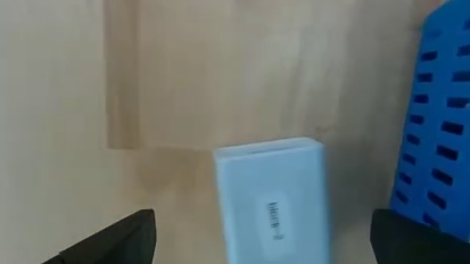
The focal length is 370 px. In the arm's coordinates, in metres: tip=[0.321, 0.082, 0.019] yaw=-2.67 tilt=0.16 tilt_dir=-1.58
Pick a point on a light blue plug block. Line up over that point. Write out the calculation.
Light blue plug block: at (272, 227)
Spot straight below the gripper: (261, 209)
Gap right in the image ≈ 0.004 m
Gap up in the image ≈ -0.006 m
Image right, in the arm's axes = (cos(yaw), sin(yaw)) = (cos(-2.67), sin(-2.67)) = (-0.891, -0.454)
Image up, in the arm's axes = (-sin(yaw), cos(yaw)) = (0.454, -0.891)
Move = gap right · image right + gap up · image up = 0.004 · (-0.891, -0.454) + (-0.006) · (0.454, -0.891) = (-0.006, 0.004) m
Goal = tip + move = (0.321, 0.082) + (-0.006, 0.004) = (0.315, 0.086) m
Distance to move = √((-0.006)² + 0.004²) = 0.007 m
Lined up before the move (within 0.02 m)? 0.007 < 0.02, so yes
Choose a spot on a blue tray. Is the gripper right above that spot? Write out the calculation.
Blue tray: at (458, 121)
Spot straight below the gripper: (261, 209)
Gap right in the image ≈ 0.047 m
Gap up in the image ≈ 0.031 m
Image right, in the arm's axes = (cos(yaw), sin(yaw)) = (cos(-2.67), sin(-2.67)) = (-0.891, -0.454)
Image up, in the arm's axes = (-sin(yaw), cos(yaw)) = (0.454, -0.891)
Move = gap right · image right + gap up · image up = 0.047 · (-0.891, -0.454) + 0.031 · (0.454, -0.891) = (-0.028, -0.049) m
Goal = tip + move = (0.321, 0.082) + (-0.028, -0.049) = (0.293, 0.033) m
Distance to move = √((-0.028)² + (-0.049)²) = 0.056 m
Lined up (within 0.02 m)? 0.056 ≥ 0.02, so no
